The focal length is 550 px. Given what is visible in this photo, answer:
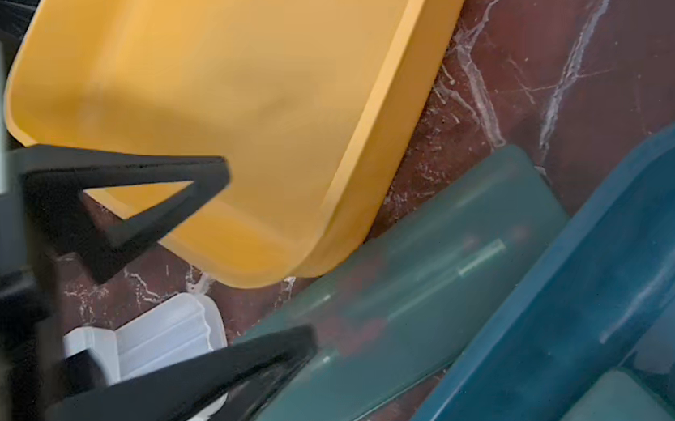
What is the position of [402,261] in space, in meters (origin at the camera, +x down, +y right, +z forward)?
(0.024, 0.034, 0.286)

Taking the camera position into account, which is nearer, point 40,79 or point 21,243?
point 21,243

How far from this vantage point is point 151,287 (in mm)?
415

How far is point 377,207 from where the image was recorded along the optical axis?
31.8 centimetres

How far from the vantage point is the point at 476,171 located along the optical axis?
275mm

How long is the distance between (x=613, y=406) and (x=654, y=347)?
39mm

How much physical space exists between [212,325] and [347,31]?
201mm

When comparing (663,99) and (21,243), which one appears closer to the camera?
(21,243)

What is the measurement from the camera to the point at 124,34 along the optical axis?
49.7 centimetres

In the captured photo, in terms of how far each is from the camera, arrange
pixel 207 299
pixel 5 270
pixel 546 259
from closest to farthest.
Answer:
pixel 5 270 → pixel 546 259 → pixel 207 299

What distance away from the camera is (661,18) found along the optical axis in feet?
0.872

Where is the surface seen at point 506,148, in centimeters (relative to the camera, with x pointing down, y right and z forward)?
(-2.9, 8.4, 26.8)

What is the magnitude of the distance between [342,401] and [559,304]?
0.125 metres

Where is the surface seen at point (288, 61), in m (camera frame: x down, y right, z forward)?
(-0.100, -0.035, 0.385)

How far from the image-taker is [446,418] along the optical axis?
217mm

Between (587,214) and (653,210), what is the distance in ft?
0.136

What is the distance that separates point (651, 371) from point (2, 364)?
0.246 m

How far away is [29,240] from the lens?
7.45 inches

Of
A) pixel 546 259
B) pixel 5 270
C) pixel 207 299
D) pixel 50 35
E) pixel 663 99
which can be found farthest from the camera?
pixel 50 35

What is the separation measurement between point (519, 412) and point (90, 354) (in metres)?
0.186

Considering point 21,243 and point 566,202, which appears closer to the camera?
point 21,243

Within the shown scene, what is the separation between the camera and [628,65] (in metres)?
0.270

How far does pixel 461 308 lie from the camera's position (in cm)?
26.4
